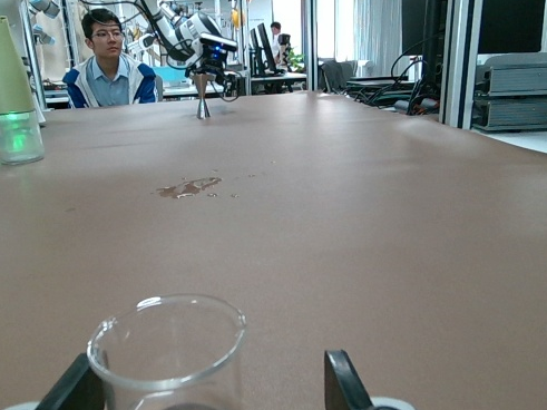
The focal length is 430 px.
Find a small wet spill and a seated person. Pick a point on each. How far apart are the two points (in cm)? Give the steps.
Small wet spill: at (187, 187), depth ≈ 52.7 cm
Seated person: at (113, 64), depth ≈ 216.9 cm
Offset in the image plane ≈ 90.4 cm
Depth offset = 216.9 - 52.7 = 164.2 cm
Total distance = √(offset in the image plane² + depth offset²) = √(90.4² + 164.2²) = 187.4 cm
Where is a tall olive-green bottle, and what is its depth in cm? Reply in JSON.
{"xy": [5, 68], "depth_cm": 67.7}
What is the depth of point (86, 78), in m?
2.19
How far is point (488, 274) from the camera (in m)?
0.28
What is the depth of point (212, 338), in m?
0.20
